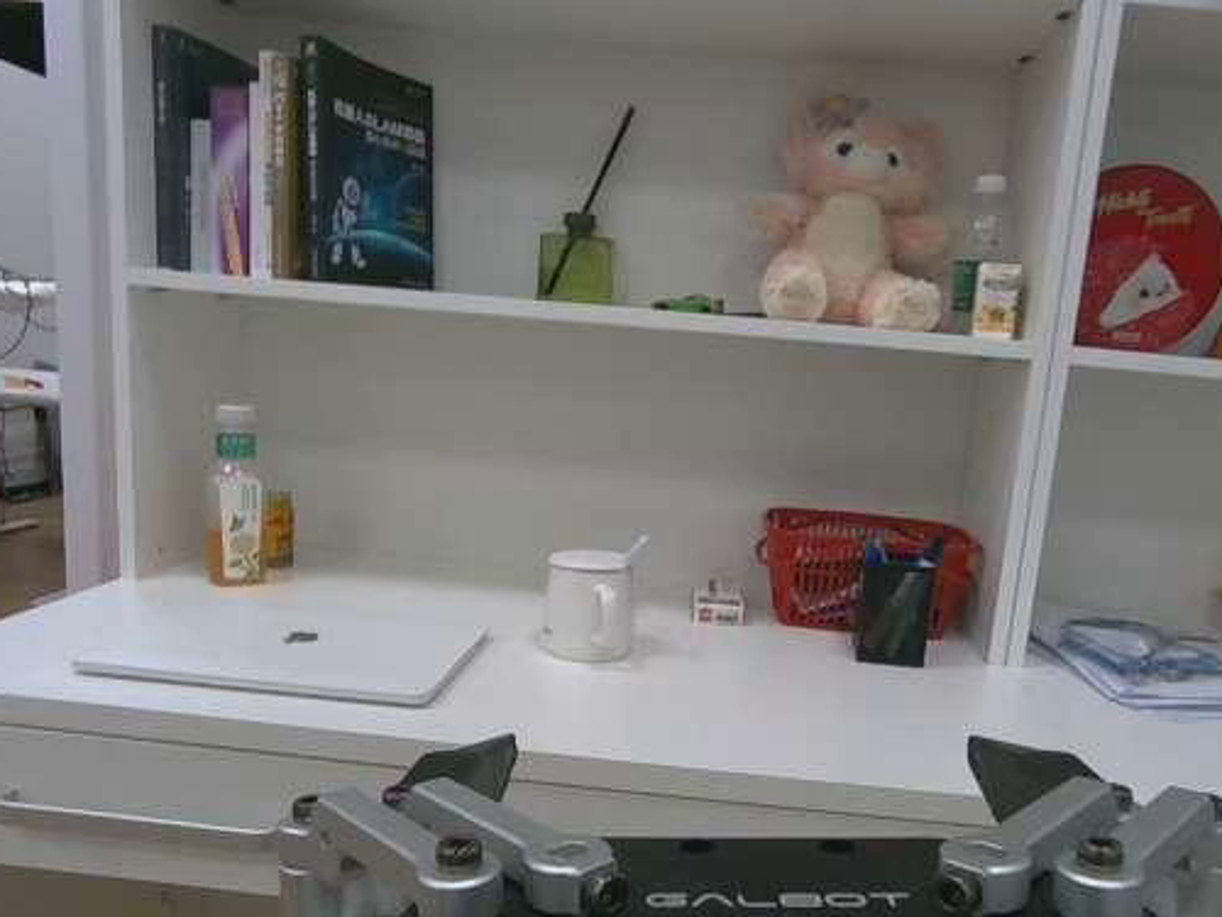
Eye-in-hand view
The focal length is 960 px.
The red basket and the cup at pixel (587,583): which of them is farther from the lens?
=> the red basket
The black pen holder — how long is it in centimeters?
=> 11.2 centimetres
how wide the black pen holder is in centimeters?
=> 7.7 centimetres
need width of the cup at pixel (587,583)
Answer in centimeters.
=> 8.5 centimetres
